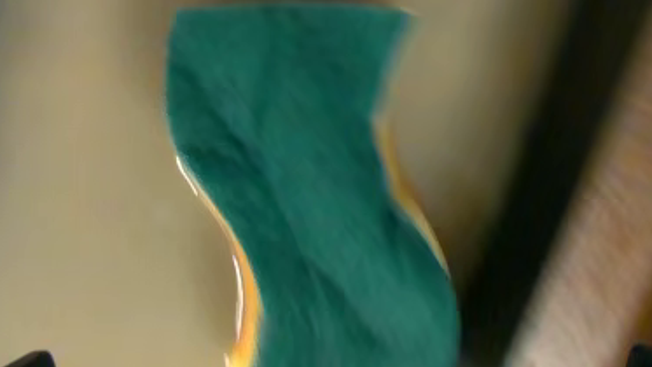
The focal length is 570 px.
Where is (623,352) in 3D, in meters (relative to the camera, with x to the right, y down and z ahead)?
(0.119, 0.067, 0.221)

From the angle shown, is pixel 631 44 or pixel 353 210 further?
pixel 631 44

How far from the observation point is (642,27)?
0.650ft

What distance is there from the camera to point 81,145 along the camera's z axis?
0.179 metres

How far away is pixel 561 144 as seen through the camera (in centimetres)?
20.2

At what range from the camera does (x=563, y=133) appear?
0.201m

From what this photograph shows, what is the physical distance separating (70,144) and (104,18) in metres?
0.040

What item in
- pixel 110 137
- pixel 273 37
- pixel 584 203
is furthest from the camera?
pixel 584 203

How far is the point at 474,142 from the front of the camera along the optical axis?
0.647 feet

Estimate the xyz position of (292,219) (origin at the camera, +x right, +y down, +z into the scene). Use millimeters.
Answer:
(-10, 10, 166)

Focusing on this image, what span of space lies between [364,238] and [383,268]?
11 mm

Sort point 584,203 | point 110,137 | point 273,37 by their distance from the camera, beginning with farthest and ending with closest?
point 584,203 → point 110,137 → point 273,37

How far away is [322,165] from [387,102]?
40 mm

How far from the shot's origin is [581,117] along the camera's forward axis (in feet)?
0.659

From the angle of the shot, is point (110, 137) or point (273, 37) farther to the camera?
point (110, 137)

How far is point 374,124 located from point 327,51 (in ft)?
0.082

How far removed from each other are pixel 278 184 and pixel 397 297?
5.0 centimetres

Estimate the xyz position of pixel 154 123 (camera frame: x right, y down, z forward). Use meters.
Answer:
(-0.054, -0.019, 0.181)

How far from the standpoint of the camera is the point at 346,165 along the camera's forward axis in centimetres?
16.6

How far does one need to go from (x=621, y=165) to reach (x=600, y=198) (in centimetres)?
1.5

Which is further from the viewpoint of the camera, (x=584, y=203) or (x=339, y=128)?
(x=584, y=203)

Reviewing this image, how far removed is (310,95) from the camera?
160mm

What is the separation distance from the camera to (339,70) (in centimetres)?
16.0
